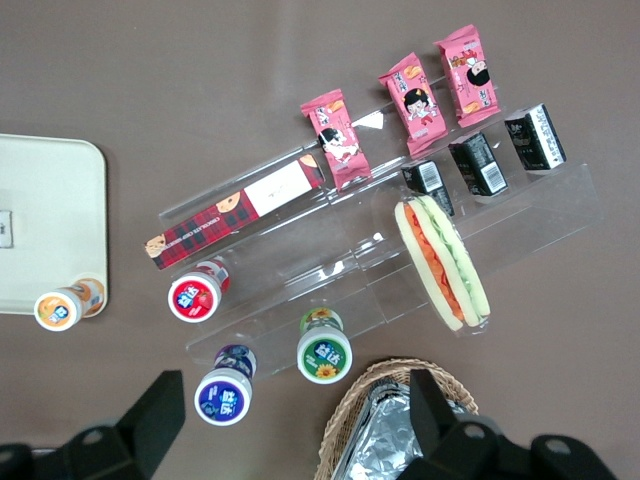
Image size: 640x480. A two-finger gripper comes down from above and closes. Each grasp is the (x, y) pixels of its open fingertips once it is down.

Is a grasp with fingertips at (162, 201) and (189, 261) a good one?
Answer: No

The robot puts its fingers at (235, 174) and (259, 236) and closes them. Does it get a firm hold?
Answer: Yes

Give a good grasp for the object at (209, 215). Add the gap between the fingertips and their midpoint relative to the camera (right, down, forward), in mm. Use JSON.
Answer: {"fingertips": [[225, 190], [249, 231]], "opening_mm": 61, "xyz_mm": [-112, -38, 499]}

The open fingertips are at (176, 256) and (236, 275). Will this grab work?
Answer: No

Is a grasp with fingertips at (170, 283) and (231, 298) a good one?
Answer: Yes

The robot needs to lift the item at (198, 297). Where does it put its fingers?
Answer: [[174, 268], [224, 311]]

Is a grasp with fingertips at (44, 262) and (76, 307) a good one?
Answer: No

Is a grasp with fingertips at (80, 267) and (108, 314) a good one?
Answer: No

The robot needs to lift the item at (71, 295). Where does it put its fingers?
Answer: [[54, 281], [84, 326]]

